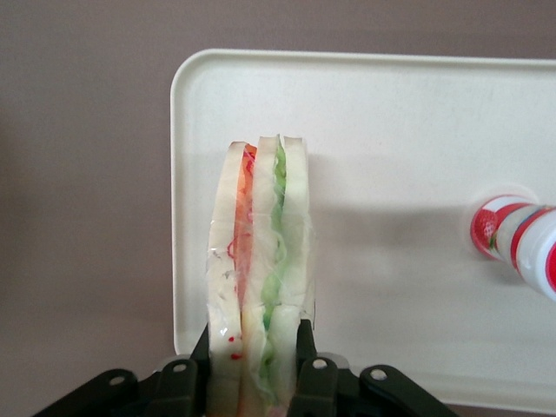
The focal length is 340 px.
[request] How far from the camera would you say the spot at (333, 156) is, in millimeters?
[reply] 253 mm
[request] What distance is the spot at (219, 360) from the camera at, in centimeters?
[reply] 13.1 cm
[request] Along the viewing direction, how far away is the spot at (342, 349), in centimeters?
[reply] 28.2 cm
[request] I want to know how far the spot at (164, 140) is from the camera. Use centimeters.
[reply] 26.4 cm
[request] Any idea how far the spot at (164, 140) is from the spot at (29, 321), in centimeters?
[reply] 21.3 cm
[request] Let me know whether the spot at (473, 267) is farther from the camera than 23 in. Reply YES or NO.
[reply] NO
